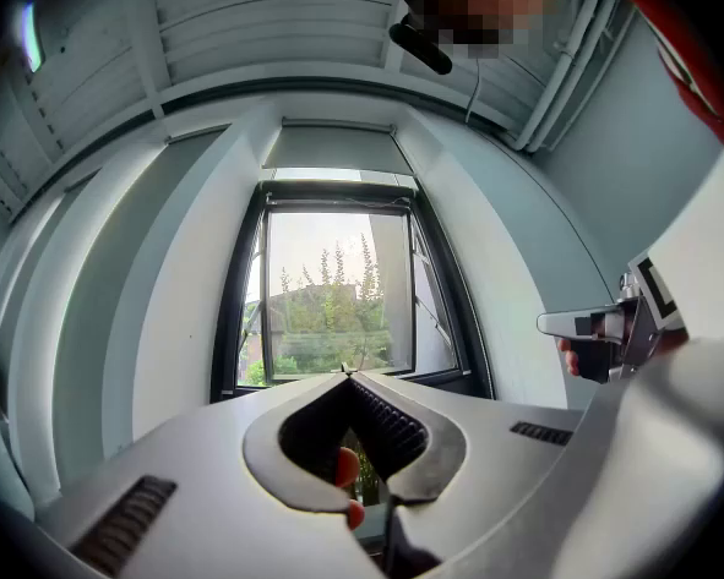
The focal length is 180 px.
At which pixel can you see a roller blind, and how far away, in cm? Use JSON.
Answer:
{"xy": [338, 151], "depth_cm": 82.0}

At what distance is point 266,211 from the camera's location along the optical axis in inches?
28.82

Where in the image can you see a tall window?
(330, 287)

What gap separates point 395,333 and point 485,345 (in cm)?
43.1

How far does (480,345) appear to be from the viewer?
1.637 ft

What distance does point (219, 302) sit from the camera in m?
0.424

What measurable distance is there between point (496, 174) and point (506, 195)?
5.99 inches

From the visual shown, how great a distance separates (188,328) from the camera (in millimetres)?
285

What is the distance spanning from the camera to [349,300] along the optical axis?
0.833 m

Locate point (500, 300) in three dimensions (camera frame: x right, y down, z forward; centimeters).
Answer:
(38.8, 3.4, 45.8)

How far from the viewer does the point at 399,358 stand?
87.7 cm

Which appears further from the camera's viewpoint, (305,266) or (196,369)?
(305,266)

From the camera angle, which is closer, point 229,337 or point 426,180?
point 229,337

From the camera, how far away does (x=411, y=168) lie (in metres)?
0.848

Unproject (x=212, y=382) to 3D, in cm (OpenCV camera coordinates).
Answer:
(-35.8, 23.1, 35.2)

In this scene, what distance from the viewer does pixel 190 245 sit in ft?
0.942

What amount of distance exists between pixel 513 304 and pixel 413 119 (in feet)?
3.445

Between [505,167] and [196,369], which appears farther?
[505,167]

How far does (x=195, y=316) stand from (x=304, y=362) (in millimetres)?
552
